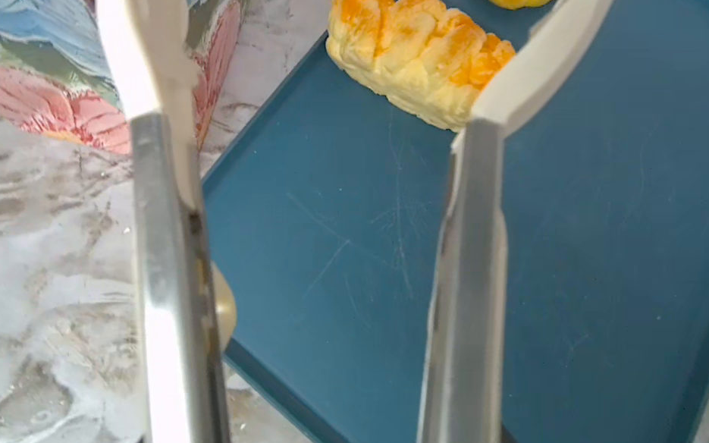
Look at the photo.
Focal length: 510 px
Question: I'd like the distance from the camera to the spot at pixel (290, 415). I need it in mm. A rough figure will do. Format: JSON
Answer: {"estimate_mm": 255}

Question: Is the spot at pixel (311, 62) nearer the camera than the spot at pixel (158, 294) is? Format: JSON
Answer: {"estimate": false}

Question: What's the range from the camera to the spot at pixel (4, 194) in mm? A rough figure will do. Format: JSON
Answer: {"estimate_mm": 282}

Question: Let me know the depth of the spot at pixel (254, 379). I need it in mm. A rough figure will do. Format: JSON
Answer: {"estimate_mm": 259}

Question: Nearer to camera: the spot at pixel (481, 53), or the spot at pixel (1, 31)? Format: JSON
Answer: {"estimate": "spot at pixel (1, 31)"}

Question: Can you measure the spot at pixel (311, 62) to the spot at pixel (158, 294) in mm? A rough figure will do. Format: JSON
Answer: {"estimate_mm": 261}

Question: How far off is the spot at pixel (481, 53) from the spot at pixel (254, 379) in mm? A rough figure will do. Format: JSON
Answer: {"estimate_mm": 199}

